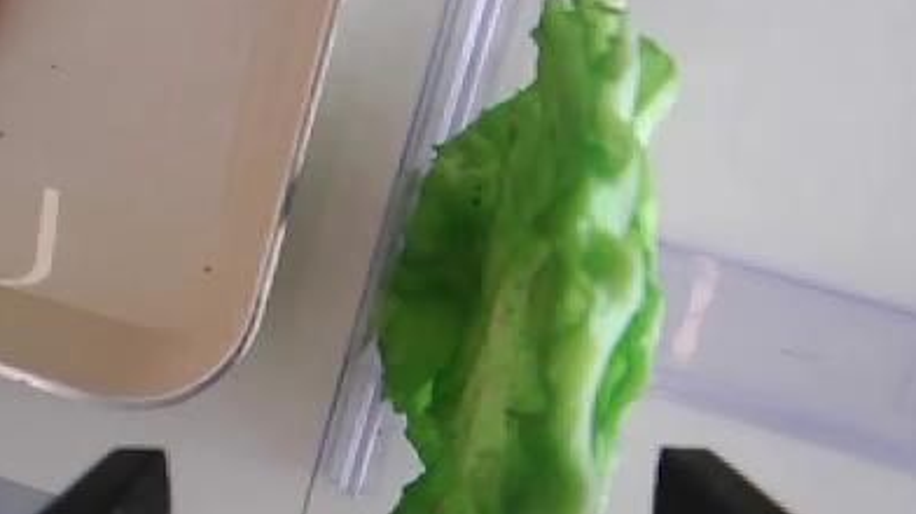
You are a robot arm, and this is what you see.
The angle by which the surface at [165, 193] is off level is 1°.
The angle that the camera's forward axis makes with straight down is 12°.
